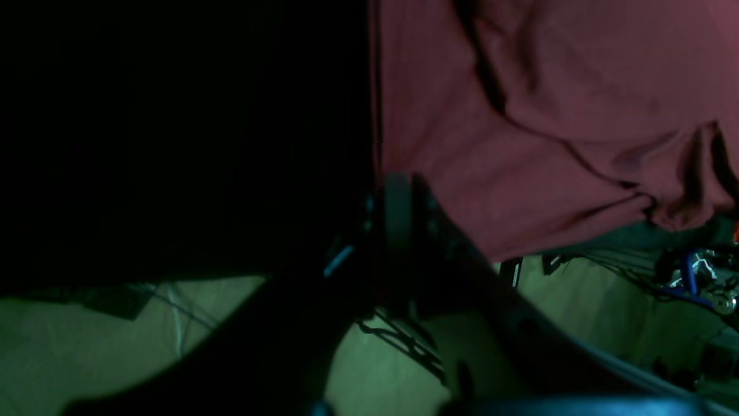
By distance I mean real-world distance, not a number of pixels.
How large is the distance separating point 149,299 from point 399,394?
0.859 meters

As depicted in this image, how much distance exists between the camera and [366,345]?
3.628ft

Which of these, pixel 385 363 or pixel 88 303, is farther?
pixel 385 363

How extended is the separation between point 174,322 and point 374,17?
2.867ft

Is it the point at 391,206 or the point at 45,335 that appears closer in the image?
the point at 391,206

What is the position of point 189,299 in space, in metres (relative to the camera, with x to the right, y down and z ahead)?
(-0.422, 0.215, 0.832)

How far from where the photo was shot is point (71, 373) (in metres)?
0.746

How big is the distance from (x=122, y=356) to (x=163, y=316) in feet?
0.378

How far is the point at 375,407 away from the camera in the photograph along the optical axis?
1.162 meters

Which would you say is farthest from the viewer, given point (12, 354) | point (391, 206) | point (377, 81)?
point (12, 354)

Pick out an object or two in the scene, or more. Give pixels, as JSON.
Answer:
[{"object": "hem", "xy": [422, 138]}]

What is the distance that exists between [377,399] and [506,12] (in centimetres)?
122.6

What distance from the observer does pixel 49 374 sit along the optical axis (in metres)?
0.726

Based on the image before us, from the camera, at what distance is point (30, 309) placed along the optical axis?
27.40 inches

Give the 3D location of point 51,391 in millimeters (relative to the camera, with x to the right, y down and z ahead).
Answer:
(-655, 380, 732)

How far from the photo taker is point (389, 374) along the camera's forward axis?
1169 mm

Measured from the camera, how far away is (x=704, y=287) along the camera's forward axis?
77.1cm

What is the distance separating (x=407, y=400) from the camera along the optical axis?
122.7 centimetres
